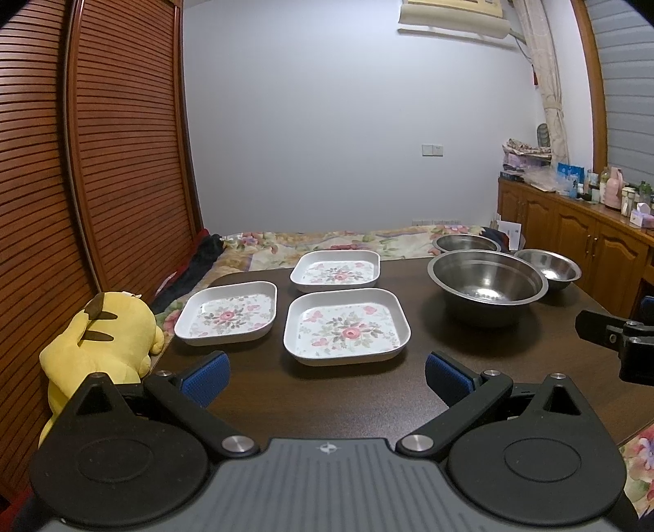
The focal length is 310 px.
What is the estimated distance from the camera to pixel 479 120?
1.894 metres

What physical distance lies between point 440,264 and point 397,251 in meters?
0.925

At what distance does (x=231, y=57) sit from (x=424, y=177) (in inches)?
69.04

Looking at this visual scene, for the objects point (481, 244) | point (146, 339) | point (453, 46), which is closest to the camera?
point (481, 244)

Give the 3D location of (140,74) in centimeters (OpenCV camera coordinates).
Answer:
(-71.7, -79.2, 77.2)

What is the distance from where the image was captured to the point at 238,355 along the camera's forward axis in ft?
1.165

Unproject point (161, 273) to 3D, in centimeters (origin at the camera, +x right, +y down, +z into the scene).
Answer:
(-66.4, -4.3, 107.1)

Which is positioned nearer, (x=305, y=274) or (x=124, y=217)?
(x=305, y=274)

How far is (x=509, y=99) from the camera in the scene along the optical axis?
1.781m

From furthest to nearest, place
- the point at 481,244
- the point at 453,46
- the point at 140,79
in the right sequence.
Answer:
1. the point at 453,46
2. the point at 140,79
3. the point at 481,244

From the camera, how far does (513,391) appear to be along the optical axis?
8.5 centimetres

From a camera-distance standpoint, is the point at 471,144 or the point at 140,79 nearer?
the point at 140,79

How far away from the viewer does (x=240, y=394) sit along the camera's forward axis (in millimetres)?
293

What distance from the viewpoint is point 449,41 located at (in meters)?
1.633

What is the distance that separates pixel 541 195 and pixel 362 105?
54.10 inches

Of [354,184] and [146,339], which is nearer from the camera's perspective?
[146,339]

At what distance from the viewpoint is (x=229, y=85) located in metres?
1.830

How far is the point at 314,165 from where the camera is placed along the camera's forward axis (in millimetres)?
2109

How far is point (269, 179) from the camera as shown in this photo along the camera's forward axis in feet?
7.080

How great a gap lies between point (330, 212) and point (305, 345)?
2001mm

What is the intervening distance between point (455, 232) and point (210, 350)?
4.621 feet

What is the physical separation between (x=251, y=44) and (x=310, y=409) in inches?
95.79

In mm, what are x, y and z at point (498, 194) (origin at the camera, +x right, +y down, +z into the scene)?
(1363, -734, 2122)
